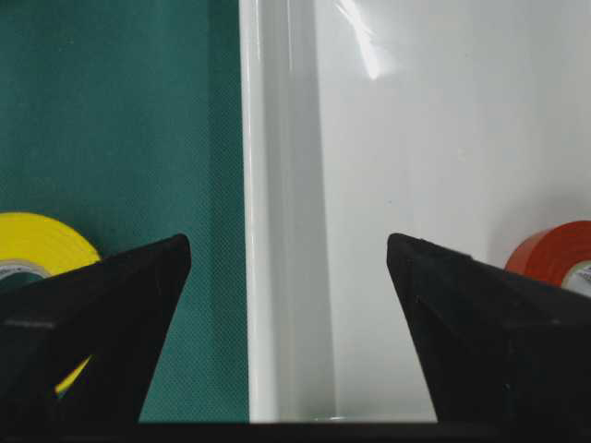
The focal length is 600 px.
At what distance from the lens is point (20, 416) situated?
8.0 cm

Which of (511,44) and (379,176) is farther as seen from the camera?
(511,44)

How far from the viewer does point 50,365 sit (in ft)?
0.285

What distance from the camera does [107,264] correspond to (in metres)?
0.123

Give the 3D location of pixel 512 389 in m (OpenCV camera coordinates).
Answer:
(0.031, 0.022, 0.085)

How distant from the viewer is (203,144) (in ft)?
0.902

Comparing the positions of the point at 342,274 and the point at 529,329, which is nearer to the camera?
the point at 529,329

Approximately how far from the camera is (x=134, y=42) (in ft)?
0.918

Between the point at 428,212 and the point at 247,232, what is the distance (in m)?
0.101

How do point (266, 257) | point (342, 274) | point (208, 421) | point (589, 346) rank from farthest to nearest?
point (342, 274)
point (208, 421)
point (266, 257)
point (589, 346)

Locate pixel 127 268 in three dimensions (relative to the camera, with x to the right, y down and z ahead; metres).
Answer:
(-0.033, 0.008, 0.121)

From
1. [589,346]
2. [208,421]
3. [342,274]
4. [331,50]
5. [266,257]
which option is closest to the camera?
[589,346]

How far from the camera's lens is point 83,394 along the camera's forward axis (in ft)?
0.392

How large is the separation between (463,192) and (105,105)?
0.173 m

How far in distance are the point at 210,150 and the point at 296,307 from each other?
0.082m

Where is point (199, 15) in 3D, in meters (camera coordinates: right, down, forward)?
(-0.044, -0.103, 0.288)

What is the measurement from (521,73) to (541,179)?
0.058 metres

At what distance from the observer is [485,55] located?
0.311 m

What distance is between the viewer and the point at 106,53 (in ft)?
0.907

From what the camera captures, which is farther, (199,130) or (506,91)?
(506,91)

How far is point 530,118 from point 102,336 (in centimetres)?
26.6

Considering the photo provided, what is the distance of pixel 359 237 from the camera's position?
278 mm

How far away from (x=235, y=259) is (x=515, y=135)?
0.156 m
